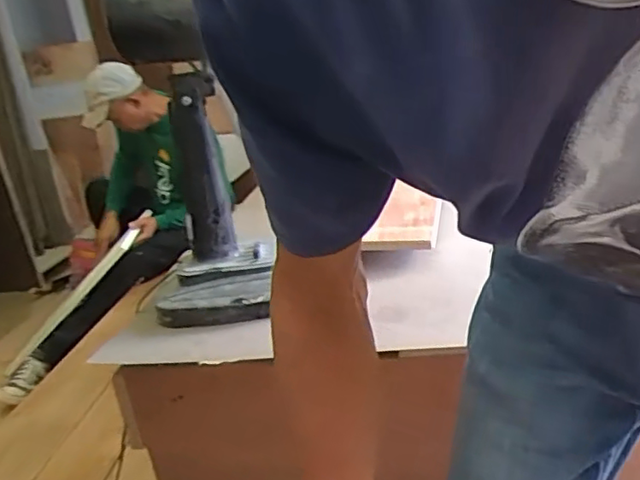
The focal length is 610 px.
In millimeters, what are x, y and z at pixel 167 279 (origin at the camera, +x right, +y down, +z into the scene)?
(-242, 64, 979)

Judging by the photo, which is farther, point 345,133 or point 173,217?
point 173,217

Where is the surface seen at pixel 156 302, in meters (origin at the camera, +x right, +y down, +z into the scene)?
(-0.248, 0.096, 0.934)

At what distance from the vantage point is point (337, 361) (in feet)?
1.40

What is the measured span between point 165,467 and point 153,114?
1.62 metres

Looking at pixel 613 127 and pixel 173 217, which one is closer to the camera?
pixel 613 127

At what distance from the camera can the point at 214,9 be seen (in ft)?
0.92

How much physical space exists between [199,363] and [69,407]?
880 millimetres

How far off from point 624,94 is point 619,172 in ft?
0.10

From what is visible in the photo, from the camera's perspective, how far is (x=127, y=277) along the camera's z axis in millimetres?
2117

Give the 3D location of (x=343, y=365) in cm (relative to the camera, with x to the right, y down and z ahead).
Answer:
(1.7, 9.0, 42.9)

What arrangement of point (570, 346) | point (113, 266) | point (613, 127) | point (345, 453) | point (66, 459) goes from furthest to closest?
point (113, 266) > point (66, 459) > point (570, 346) > point (345, 453) > point (613, 127)

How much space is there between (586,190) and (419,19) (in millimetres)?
94

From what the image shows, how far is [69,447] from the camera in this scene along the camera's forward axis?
1.34 metres

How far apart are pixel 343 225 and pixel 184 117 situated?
2.075 feet

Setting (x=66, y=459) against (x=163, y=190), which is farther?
(x=163, y=190)

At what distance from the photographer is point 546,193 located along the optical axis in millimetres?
245

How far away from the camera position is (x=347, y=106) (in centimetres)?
27.0

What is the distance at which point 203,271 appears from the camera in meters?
0.96

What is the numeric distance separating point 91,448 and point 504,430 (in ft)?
3.54

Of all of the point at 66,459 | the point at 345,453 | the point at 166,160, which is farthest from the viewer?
the point at 166,160

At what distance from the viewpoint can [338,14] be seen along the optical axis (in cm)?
24.1

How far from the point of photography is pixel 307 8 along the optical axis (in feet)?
0.82
